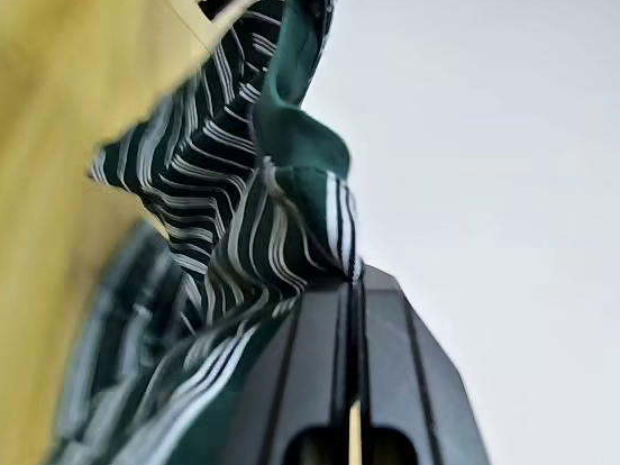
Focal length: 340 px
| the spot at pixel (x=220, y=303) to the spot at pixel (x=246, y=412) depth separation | 4.0 inches |
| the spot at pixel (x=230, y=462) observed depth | 2.1 inches |
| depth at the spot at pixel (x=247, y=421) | 2.3 inches |
